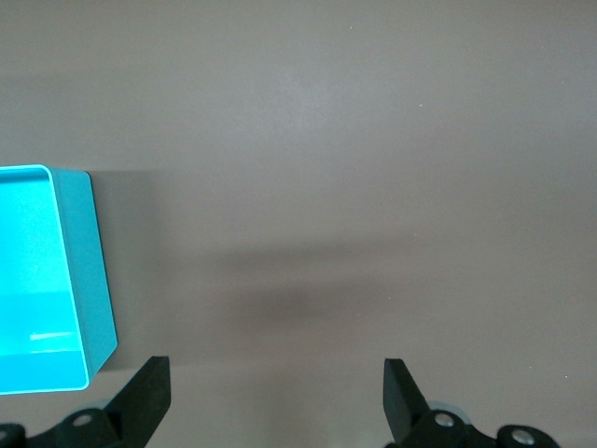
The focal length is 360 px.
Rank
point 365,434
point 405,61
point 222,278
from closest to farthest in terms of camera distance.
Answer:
point 405,61, point 222,278, point 365,434

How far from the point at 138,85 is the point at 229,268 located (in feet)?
1.02

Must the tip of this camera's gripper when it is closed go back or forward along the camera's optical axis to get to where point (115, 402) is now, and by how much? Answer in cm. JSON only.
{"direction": "back", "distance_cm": 4.9}

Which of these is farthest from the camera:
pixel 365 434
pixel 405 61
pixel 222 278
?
pixel 365 434

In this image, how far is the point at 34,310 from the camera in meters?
0.60

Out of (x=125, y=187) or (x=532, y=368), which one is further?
(x=532, y=368)

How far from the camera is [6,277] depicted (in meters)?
0.59

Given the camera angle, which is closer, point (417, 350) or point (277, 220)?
point (277, 220)

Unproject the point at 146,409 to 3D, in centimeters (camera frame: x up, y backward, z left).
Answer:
(-6.4, -12.7, 5.5)

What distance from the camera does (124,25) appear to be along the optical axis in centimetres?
52.2

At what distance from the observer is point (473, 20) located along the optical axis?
1.708 feet

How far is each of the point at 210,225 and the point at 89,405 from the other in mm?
397

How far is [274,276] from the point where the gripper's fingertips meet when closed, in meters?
0.43

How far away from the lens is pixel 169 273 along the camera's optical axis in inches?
23.23

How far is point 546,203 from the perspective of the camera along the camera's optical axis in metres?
0.57

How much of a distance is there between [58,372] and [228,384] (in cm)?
26.6

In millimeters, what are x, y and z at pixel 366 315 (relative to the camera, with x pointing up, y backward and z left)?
(-147, -604, -108)

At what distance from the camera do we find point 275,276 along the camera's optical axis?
23.26 inches

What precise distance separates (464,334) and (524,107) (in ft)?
1.23

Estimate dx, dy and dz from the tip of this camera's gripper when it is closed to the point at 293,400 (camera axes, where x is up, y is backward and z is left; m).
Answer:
(-0.241, -0.468, 0.004)

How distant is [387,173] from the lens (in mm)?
561

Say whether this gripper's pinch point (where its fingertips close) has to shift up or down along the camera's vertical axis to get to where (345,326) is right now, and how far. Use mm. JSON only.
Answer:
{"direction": "down", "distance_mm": 102}

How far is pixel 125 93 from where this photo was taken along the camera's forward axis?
53.9cm

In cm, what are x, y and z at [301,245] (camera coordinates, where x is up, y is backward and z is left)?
(-2.7, -58.1, -0.1)

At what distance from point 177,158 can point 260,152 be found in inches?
5.07

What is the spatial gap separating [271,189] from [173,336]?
0.984ft

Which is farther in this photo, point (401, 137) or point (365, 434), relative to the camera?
point (365, 434)
